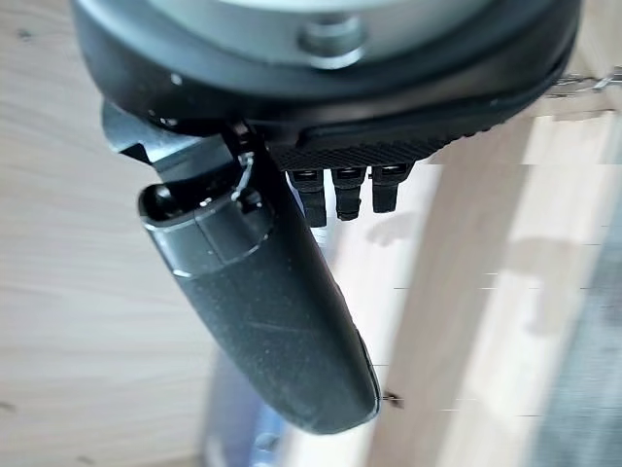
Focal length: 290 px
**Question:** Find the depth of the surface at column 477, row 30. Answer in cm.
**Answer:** Its depth is about 4.0 centimetres.

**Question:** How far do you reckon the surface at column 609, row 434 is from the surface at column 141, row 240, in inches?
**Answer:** Roughly 29.7 inches in a straight line.

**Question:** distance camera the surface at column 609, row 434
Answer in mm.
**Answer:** Somewhere near 429 millimetres.

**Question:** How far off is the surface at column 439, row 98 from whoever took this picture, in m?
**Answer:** 0.048 metres.

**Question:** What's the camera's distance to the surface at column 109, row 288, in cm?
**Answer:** Approximately 42.5 centimetres.

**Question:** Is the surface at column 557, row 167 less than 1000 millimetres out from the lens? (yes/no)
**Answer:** Yes

